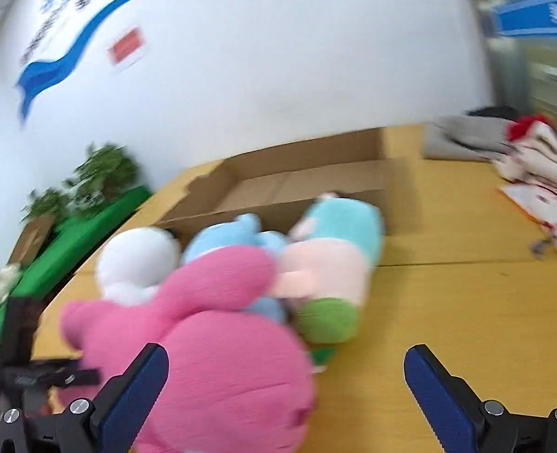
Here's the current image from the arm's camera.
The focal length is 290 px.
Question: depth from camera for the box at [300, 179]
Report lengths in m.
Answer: 0.727 metres

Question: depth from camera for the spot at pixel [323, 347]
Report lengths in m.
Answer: 0.267 metres

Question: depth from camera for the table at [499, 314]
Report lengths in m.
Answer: 0.218 metres

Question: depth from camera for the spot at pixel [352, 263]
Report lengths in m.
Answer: 0.281 metres

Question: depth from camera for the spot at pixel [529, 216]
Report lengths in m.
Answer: 0.320 metres

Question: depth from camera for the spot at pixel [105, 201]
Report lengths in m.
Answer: 1.267 metres

